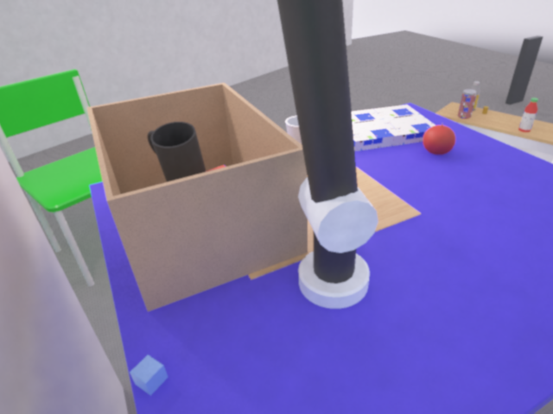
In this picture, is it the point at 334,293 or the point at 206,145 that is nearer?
the point at 334,293

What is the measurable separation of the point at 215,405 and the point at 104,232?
47.8cm

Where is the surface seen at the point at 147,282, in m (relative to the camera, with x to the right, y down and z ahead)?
(-0.202, 0.118, 0.618)

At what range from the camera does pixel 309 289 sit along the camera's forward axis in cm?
62.9

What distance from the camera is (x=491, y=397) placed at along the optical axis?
1.631 feet

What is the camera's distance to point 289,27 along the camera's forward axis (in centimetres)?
41.5

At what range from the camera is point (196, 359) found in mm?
573

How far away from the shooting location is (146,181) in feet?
3.13

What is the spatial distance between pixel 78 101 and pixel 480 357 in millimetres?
1982

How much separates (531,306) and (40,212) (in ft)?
6.80

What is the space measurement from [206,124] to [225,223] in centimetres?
40.1

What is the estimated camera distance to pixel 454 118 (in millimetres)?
2186

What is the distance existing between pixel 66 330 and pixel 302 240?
2.007ft

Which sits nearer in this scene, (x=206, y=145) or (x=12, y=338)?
(x=12, y=338)

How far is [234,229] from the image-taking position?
0.64m

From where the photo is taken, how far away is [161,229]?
1.905 feet

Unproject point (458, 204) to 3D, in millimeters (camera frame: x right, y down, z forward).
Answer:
(402, -5, 847)

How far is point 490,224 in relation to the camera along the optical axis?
0.79 metres

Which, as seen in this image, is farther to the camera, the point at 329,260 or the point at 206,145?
the point at 206,145

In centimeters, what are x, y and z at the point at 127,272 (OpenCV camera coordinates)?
(-27.5, 12.2, 73.2)

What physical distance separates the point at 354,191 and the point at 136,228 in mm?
313
